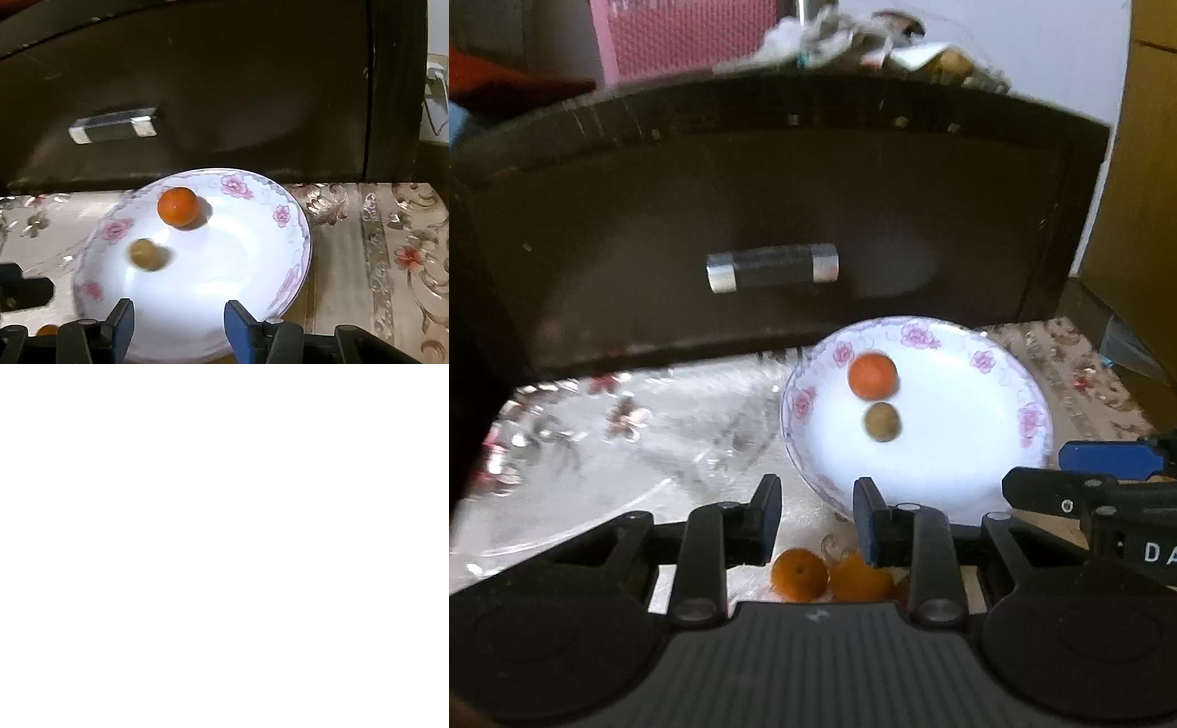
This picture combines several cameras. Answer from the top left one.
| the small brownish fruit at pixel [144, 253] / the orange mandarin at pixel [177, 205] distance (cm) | 4.8 |
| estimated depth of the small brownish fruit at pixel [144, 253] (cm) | 25.4 |
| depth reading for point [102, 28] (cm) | 24.7 |
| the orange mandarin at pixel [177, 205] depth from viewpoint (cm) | 27.4 |
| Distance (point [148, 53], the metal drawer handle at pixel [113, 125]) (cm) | 7.5 |
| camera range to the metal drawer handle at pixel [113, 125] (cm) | 28.9 |
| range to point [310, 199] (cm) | 28.9 |
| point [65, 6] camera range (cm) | 23.4 |
